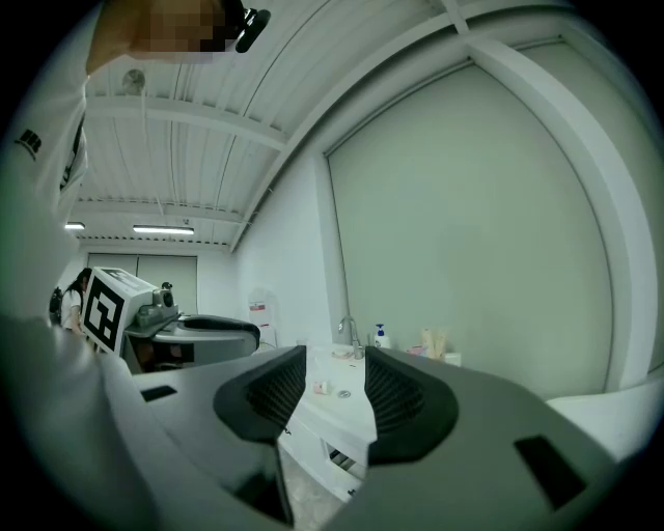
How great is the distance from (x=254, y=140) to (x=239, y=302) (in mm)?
3656

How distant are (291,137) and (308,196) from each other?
0.724 meters

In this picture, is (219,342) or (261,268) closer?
(219,342)

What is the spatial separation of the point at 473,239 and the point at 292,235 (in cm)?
149.1

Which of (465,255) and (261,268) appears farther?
(261,268)

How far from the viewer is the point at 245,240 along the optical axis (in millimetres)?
3246

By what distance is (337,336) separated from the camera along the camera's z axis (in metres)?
1.116

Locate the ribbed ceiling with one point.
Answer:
[188, 136]

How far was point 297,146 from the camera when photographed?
5.348 feet

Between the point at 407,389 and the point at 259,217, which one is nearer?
the point at 407,389

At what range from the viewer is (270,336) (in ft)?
5.939

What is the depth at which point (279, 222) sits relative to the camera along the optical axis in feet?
6.041

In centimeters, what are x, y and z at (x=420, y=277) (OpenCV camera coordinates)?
(49.4, 5.0, 81.4)

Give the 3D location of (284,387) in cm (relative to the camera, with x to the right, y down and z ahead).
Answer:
(-2.8, 7.0, 7.7)

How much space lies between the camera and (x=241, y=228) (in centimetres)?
306.5

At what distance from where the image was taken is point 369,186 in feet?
3.549

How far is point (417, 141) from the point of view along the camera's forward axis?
79.0 cm

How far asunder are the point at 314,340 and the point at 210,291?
4.039 meters
